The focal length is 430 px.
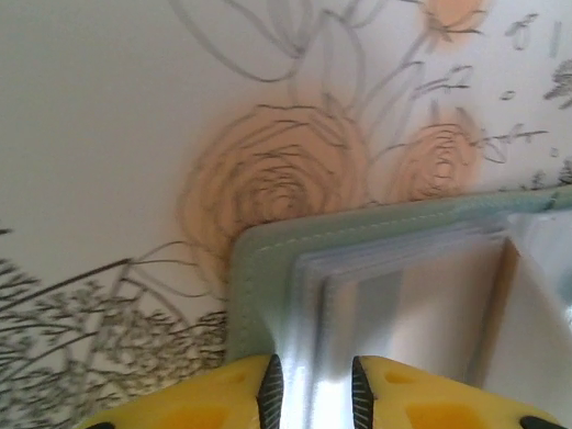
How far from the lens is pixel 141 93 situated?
0.206 ft

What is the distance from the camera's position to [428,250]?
97 mm

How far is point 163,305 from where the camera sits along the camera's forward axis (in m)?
0.079

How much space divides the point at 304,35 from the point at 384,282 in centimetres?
5.3

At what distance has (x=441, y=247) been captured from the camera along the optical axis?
9.9 centimetres

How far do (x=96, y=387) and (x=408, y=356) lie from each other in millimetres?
74

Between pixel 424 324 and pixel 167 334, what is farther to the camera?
pixel 424 324

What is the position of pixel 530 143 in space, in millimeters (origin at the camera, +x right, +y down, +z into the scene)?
(69, -20, 117)

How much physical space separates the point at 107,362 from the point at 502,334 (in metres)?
0.112

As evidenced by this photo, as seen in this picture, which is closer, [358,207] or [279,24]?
[279,24]

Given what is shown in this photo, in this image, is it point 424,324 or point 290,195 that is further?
point 424,324

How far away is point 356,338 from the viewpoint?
0.315 feet

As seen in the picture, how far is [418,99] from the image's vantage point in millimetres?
89

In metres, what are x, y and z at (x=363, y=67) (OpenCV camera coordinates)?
(0.015, -0.028, 0.079)

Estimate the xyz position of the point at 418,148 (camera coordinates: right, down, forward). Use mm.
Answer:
(30, -15, 95)

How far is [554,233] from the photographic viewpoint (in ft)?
0.411

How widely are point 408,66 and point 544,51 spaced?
0.046 meters

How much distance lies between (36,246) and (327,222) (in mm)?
51

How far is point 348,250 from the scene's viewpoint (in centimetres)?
8.9

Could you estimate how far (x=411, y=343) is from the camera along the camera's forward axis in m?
0.108

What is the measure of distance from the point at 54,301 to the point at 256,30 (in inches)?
2.09
